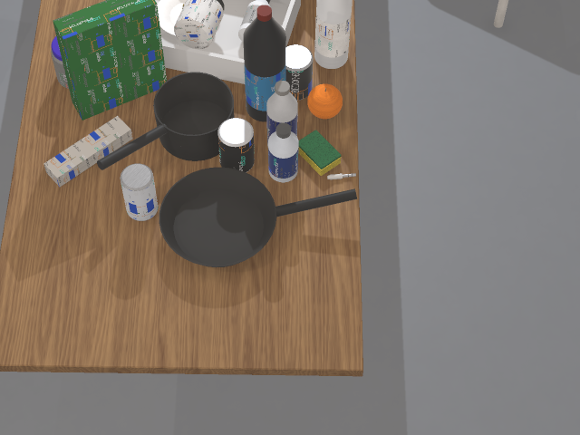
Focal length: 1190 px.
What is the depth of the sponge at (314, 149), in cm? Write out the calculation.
True span ≈ 9.1 cm
Opposite edges: (303, 138), (333, 167)
Span in the image = √((333 − 303)² + (167 − 138)²) = 42 px
Depth = focal length × true span / span in the image = 1190 × 9.1 / 42 = 257.8 cm
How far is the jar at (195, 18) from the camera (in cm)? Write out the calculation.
True span ≈ 8.7 cm
Opposite edges: (180, 12), (216, 28)
Span in the image = √((216 − 180)² + (28 − 12)²) = 39 px
Depth = focal length × true span / span in the image = 1190 × 8.7 / 39 = 265.5 cm
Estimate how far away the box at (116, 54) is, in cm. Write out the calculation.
True span ≈ 21.3 cm
Opposite edges: (63, 67), (161, 44)
Span in the image = √((161 − 63)² + (67 − 44)²) = 101 px
Depth = focal length × true span / span in the image = 1190 × 21.3 / 101 = 251.0 cm
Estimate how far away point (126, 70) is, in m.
2.537
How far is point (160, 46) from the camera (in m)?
2.532
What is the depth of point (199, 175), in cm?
247.8
